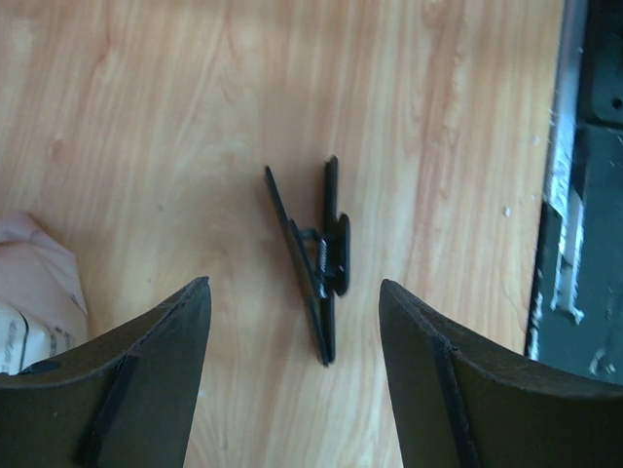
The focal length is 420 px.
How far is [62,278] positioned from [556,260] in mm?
247

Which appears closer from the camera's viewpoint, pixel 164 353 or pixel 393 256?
pixel 164 353

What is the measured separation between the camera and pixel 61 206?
0.214m

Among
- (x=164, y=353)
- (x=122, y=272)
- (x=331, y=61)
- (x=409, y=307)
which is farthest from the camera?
(x=331, y=61)

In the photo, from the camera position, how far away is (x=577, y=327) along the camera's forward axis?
224 mm

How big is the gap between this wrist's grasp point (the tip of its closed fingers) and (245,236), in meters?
0.078

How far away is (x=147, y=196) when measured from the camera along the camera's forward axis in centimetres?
21.8

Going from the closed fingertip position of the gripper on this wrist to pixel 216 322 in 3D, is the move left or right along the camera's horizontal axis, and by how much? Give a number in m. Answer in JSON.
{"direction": "left", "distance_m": 0.043}

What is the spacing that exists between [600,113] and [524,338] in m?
0.129

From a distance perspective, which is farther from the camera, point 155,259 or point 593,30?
point 593,30

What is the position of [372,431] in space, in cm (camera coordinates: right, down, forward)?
(3.1, 10.0, 21.3)

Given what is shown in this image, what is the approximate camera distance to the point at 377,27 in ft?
0.779

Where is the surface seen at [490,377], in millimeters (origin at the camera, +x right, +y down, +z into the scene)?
(30, 24, 70)

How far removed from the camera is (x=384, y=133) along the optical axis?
0.231 metres

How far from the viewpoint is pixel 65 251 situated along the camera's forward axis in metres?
0.200

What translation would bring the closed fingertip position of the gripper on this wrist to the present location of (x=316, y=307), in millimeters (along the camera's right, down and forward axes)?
(8, 15, 47)

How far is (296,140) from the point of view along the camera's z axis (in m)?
0.227

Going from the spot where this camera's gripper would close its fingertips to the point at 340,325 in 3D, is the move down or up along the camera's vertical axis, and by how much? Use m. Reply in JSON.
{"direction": "down", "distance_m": 0.028}

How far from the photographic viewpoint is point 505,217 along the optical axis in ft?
0.756

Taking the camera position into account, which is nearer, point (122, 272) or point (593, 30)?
point (122, 272)

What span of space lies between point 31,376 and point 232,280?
0.501 ft

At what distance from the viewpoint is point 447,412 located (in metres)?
0.083

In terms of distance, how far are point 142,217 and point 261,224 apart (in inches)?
2.44

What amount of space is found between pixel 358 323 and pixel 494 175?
0.110 m

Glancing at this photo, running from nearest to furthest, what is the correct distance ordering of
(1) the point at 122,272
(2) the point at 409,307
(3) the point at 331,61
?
(2) the point at 409,307
(1) the point at 122,272
(3) the point at 331,61

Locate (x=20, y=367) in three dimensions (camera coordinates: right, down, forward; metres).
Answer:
(-0.092, 0.042, 0.128)

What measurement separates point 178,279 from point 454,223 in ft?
0.487
